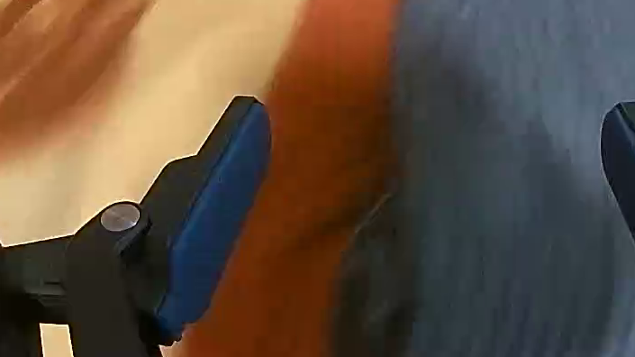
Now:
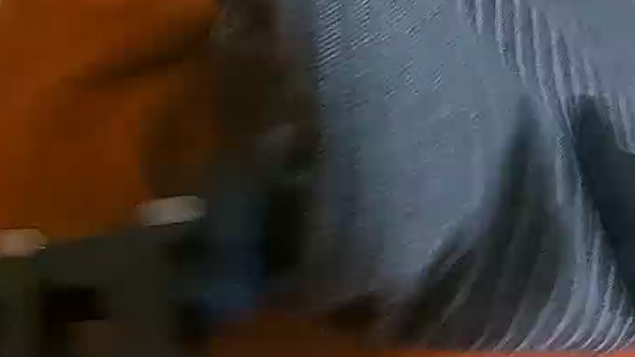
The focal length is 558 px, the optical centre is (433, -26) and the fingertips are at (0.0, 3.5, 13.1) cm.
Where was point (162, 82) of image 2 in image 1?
[354, 232]
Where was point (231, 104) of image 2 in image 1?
[397, 235]
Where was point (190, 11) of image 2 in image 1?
[382, 166]
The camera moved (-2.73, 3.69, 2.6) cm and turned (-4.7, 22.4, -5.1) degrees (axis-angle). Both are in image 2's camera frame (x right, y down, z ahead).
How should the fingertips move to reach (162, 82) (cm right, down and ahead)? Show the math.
Match in image 1: (354, 232)
Lens distortion: too large to triangulate
Depth by eye: about 12.0 cm
Right of the camera: about -6.5 cm
Down from the camera: about 2.6 cm
From the fingertips = (right, down, depth) - fingertips = (-6.5, 2.6, 12.0) - (0.0, 3.5, 13.1) = (-6.5, -0.9, -1.1) cm
If I closed now, would that point be between the fingertips? no
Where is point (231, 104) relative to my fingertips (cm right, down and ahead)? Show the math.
Match in image 1: (397, 235)
Lens distortion: too large to triangulate
Depth by eye: about 12.4 cm
Right of the camera: about -4.8 cm
Down from the camera: about 3.1 cm
From the fingertips = (right, down, depth) - fingertips = (-4.8, 3.1, 12.4) - (0.0, 3.5, 13.1) = (-4.8, -0.4, -0.7) cm
If I closed now, would that point be between the fingertips? maybe
